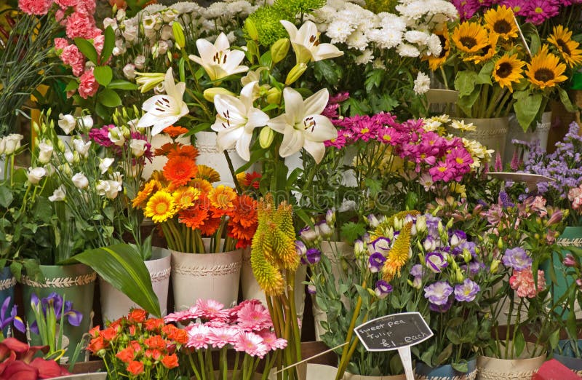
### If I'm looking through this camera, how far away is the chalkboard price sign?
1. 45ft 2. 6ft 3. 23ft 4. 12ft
2

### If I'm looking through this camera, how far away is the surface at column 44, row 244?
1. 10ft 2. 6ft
2

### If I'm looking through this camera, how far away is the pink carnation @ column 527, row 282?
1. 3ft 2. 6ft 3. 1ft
2

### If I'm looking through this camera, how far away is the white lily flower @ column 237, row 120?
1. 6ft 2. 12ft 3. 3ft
1

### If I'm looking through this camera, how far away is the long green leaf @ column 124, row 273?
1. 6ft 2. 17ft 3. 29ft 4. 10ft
1

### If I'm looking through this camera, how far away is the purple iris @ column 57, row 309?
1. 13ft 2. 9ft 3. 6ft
3

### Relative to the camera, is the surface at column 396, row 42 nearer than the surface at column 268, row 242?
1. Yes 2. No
2

